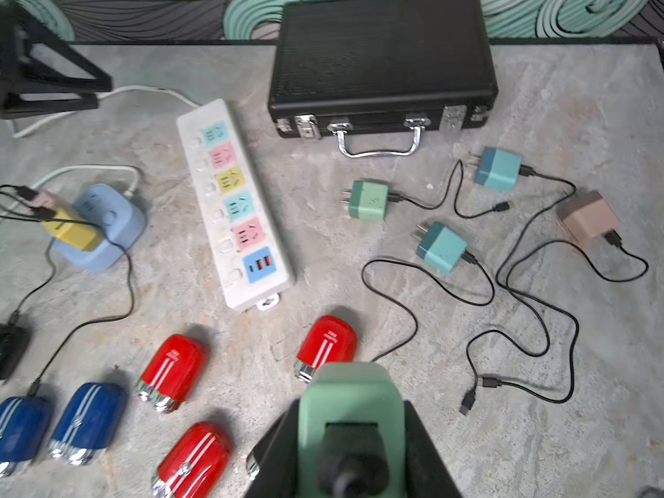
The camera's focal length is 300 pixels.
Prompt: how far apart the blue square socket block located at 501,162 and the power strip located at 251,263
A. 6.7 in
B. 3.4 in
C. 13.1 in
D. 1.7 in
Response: C

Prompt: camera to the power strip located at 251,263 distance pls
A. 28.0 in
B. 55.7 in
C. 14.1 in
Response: C

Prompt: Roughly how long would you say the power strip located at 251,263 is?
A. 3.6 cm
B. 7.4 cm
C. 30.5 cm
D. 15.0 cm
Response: C

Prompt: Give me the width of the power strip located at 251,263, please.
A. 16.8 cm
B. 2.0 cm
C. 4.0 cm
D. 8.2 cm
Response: D

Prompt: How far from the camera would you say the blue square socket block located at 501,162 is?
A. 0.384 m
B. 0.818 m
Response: A

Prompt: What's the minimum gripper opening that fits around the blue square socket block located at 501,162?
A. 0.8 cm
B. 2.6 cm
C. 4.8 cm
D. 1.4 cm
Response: C

